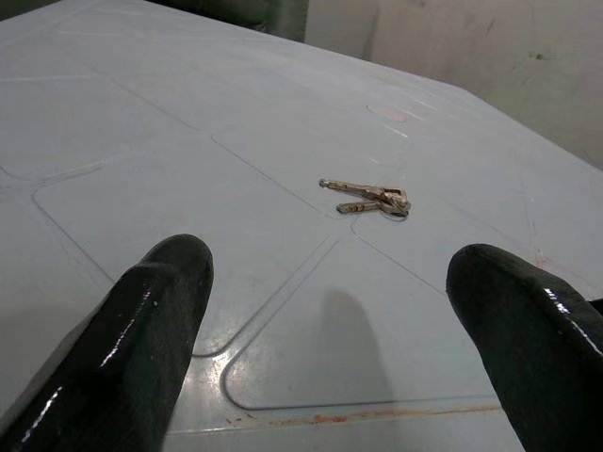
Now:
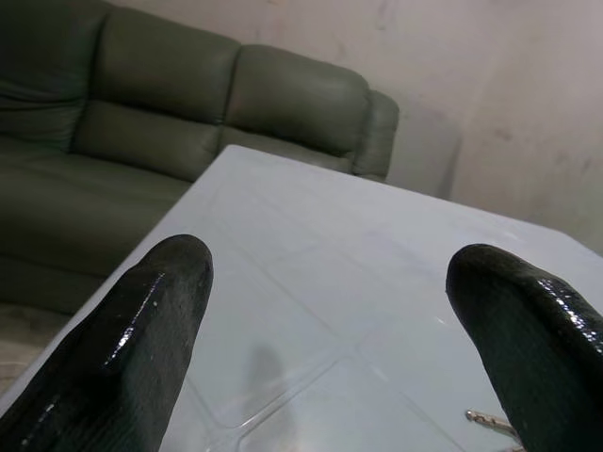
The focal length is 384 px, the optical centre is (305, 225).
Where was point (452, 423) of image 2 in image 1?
[302, 187]
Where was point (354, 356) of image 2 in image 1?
[203, 140]
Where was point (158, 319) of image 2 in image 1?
on the gripper
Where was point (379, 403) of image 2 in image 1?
[221, 171]
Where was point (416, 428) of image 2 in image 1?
[260, 189]
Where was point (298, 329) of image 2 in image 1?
[138, 118]
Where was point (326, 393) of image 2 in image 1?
[159, 161]
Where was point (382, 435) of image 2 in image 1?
[218, 191]
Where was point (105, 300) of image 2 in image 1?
on the gripper
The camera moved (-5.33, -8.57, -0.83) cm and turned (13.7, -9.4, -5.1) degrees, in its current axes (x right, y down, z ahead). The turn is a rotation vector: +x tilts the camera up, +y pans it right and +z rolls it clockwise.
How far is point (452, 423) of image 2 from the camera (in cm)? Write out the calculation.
Same point in image 1: (302, 187)
Lens distortion: small
With the camera's turn undone = (302, 187) rotated by (-13.7, 9.4, 5.1) degrees = (365, 282)
Shift in y = 282 - 423 = -141 px
Pixels from centre = 282 - 225 = 57 px
Depth = (focal length * move down - pixels from centre * move ahead) / shift = (384 * (-8.57) - 57 * (-0.83)) / (-141) = (-3290.88 - (-47.31)) / (-141) = -3243.57 / (-141) = 23.0 cm
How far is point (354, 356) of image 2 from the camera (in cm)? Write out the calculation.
Same point in image 1: (203, 140)
Lens distortion: small
With the camera's turn undone = (203, 140) rotated by (-13.7, 9.4, 5.1) degrees = (274, 229)
Shift in y = 229 - 356 = -127 px
Pixels from centre = 229 - 225 = 4 px
Depth = (focal length * move down - pixels from centre * move ahead) / shift = (384 * (-8.57) - 4 * (-0.83)) / (-127) = (-3290.88 - (-3.32)) / (-127) = -3287.56 / (-127) = 25.9 cm
